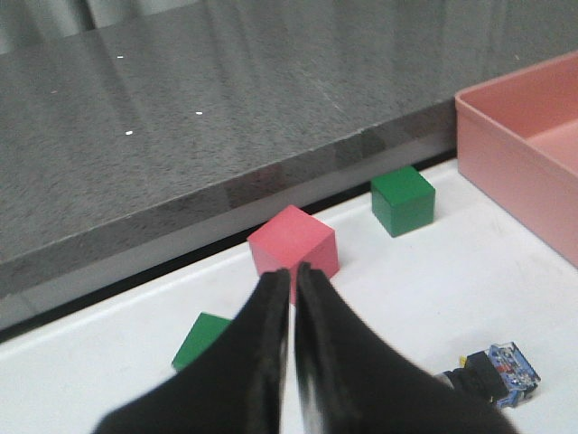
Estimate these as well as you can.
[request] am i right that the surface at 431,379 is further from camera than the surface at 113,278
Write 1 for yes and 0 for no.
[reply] 0
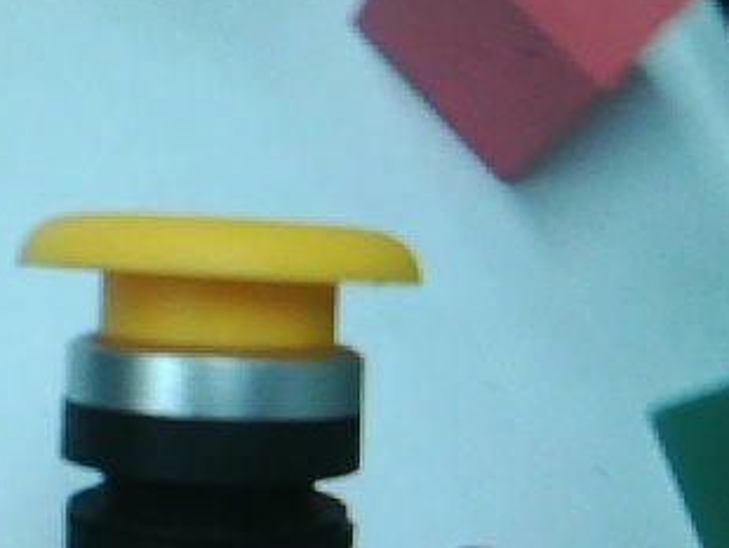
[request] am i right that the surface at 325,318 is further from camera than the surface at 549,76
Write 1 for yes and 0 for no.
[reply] 0
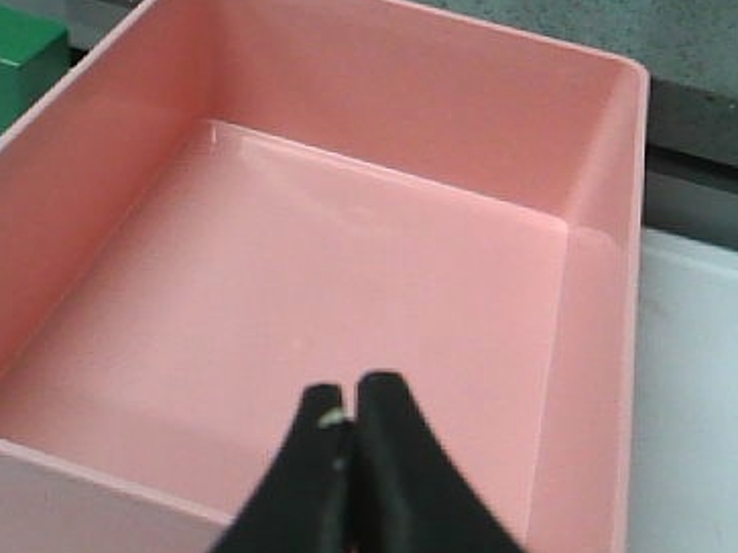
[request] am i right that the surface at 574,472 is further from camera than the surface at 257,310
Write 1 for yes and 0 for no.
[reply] 0
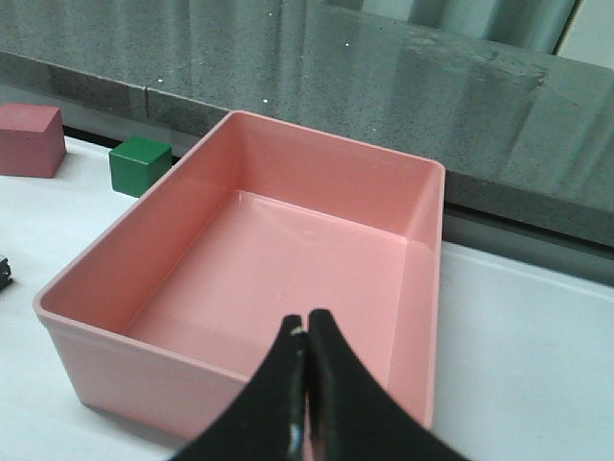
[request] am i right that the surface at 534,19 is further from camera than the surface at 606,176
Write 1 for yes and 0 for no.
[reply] 1
